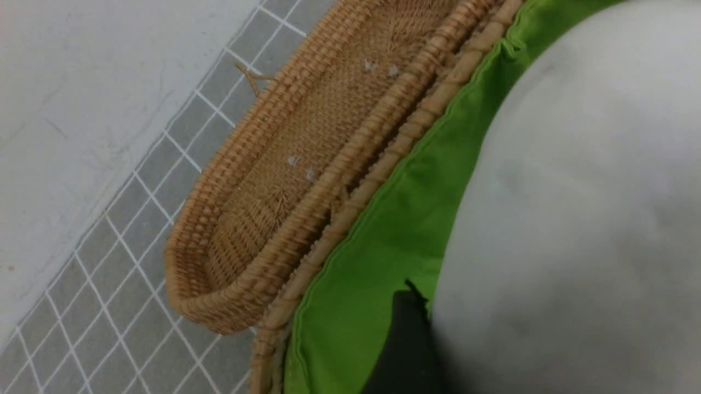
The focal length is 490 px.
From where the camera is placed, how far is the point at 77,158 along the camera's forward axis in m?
0.446

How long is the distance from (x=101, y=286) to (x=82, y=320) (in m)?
0.033

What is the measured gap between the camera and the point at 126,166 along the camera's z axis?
47.4 cm

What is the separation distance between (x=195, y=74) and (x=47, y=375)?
0.299 meters

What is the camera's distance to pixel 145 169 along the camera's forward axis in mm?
462

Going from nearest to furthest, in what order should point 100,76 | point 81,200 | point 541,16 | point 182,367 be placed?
point 541,16, point 182,367, point 100,76, point 81,200

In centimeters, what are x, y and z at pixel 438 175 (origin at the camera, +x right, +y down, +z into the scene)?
(3.8, -1.2, 22.0)

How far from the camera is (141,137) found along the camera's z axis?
1.546 ft

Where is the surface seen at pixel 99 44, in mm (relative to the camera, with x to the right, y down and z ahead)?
(-203, -127, 397)

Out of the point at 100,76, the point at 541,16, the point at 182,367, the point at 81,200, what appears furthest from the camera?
the point at 81,200

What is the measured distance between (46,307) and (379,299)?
39.5cm

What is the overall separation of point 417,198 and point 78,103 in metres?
0.335

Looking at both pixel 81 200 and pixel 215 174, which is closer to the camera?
pixel 215 174

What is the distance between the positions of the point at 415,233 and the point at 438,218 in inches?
0.52

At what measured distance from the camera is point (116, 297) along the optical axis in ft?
1.396

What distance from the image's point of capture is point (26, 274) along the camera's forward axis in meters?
0.480

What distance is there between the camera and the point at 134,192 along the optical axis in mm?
460

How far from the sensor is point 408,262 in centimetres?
22.8

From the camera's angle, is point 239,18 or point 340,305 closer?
point 340,305

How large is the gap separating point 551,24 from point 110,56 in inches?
13.79

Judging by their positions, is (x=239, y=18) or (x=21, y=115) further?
(x=239, y=18)

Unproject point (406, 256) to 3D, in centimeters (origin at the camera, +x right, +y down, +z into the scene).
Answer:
(2.4, 2.5, 22.7)

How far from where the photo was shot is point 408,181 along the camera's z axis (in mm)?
211
